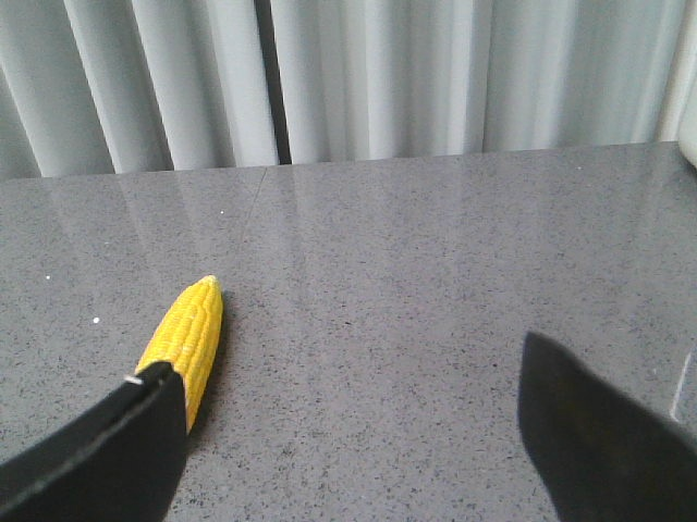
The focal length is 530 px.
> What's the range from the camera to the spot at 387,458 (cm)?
about 35.0 centimeters
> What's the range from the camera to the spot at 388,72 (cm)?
about 71.4 centimeters
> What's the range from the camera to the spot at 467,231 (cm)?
about 58.5 centimeters
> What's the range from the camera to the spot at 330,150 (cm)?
about 79.7 centimeters
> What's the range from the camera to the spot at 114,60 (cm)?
about 71.5 centimeters
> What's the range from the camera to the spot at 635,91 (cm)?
about 72.4 centimeters
